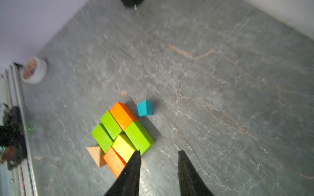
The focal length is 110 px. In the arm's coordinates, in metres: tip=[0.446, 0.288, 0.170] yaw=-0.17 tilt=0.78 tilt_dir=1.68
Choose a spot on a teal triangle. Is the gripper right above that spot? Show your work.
Teal triangle: at (144, 108)
Where the gripper would land: (176, 140)
Error right in the picture ≈ -0.064 m
Error up in the picture ≈ 0.063 m
Picture right, in the arm's axes = (cos(yaw), sin(yaw)) = (cos(-0.17), sin(-0.17)) = (0.986, -0.169)
Picture up, in the arm's axes = (-sin(yaw), cos(yaw)) = (0.169, 0.986)
Move = error right * picture right + error up * picture up = -0.064 * (0.986, -0.169) + 0.063 * (0.169, 0.986) = (-0.052, 0.073) m
Target = tip + move = (0.446, 0.288) + (-0.052, 0.073) = (0.394, 0.361) m
Distance to move = sqrt((-0.052)^2 + 0.073^2) = 0.090 m
Lined up (within 0.02 m)? 0.090 >= 0.02, so no
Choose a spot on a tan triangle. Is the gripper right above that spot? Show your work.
Tan triangle: at (95, 155)
Where the gripper would land: (176, 140)
Error right in the picture ≈ -0.180 m
Error up in the picture ≈ -0.032 m
Picture right, in the arm's axes = (cos(yaw), sin(yaw)) = (cos(-0.17), sin(-0.17)) = (0.986, -0.169)
Picture up, in the arm's axes = (-sin(yaw), cos(yaw)) = (0.169, 0.986)
Move = error right * picture right + error up * picture up = -0.180 * (0.986, -0.169) + (-0.032) * (0.169, 0.986) = (-0.183, -0.001) m
Target = tip + move = (0.446, 0.288) + (-0.183, -0.001) = (0.263, 0.287) m
Distance to move = sqrt((-0.183)^2 + (-0.001)^2) = 0.183 m
Lined up (within 0.02 m)? 0.183 >= 0.02, so no
